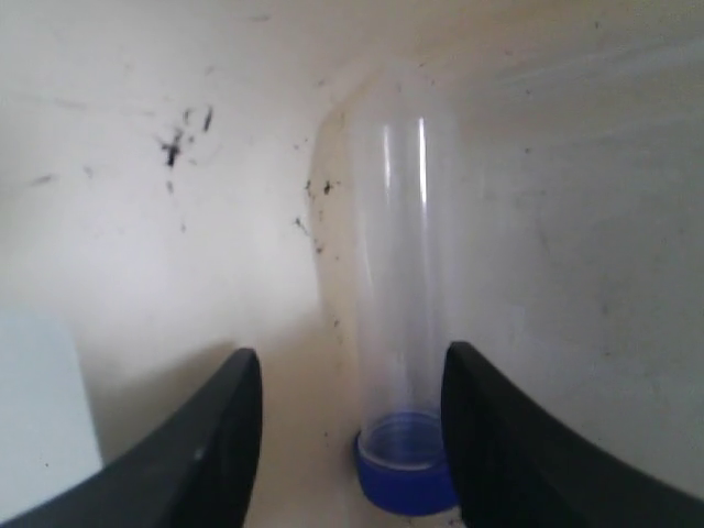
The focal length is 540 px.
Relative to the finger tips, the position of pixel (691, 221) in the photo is higher.
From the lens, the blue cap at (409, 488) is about 0.14 meters away.
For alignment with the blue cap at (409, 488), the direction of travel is right.
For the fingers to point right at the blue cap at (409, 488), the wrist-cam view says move down.
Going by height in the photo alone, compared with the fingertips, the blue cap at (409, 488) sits lower.
